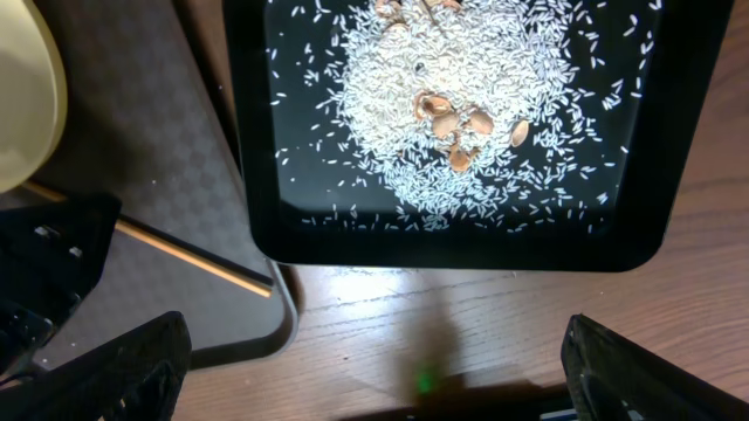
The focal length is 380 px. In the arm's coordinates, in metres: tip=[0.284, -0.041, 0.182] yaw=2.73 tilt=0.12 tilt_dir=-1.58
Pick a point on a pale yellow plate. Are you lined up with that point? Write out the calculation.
Pale yellow plate: at (32, 74)
Where the gripper would land: (384, 173)
Gap right in the image ~ -0.251 m
Gap up in the image ~ 0.067 m
Image right, in the arm's axes = (cos(yaw), sin(yaw)) = (cos(2.73), sin(2.73)) = (-0.916, 0.400)
Image up, in the arm's axes = (-sin(yaw), cos(yaw)) = (-0.400, -0.916)
Move = gap right * image right + gap up * image up = -0.251 * (-0.916, 0.400) + 0.067 * (-0.400, -0.916) = (0.203, -0.162) m
Target = tip + move = (0.284, -0.041) + (0.203, -0.162) = (0.487, -0.203) m
Distance to move = sqrt(0.203**2 + (-0.162)**2) = 0.260 m
Lined up (within 0.02 m)? 0.260 >= 0.02, so no
